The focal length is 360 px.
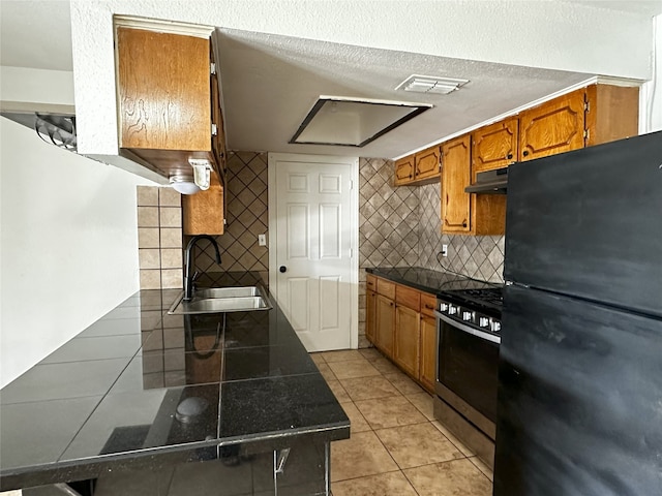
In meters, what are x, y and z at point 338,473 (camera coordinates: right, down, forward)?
(0.04, 1.26, 2.01)

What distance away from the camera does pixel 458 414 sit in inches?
90.4

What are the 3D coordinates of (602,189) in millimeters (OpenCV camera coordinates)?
(871, -187, 1162)

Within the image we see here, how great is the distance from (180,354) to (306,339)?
8.77 ft

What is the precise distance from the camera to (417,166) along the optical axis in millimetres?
3461

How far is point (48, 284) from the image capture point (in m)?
2.37

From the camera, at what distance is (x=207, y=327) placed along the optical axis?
1.64 meters

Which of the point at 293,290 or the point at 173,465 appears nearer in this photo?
the point at 173,465

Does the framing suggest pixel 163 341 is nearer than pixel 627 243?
No

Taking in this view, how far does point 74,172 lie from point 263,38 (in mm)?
1754

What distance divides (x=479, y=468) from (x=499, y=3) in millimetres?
2346

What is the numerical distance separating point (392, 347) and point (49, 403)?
9.28ft

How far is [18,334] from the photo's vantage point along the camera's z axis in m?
2.35

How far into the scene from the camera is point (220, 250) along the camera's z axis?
3516mm

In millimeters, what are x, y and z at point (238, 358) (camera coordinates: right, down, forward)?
(-320, 381, 1252)

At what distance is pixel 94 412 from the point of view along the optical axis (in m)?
0.87

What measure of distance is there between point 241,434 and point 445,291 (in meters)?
1.93

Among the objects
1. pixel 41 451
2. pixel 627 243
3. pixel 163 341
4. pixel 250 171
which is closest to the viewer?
pixel 41 451

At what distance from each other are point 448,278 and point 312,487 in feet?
8.26

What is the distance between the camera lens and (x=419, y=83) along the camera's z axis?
1.81m

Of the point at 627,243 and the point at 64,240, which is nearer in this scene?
the point at 627,243

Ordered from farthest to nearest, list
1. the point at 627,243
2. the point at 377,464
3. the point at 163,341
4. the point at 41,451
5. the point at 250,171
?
the point at 250,171, the point at 377,464, the point at 163,341, the point at 627,243, the point at 41,451

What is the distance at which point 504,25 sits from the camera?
1546 millimetres
